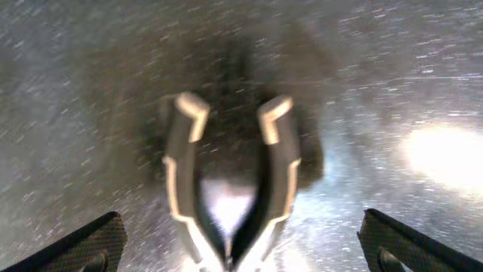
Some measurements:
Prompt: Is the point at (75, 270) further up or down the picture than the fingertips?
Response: down

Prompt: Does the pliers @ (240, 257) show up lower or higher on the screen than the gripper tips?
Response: lower

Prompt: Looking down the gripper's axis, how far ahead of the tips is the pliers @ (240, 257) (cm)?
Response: 0.6

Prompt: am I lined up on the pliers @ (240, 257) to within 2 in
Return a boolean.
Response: true

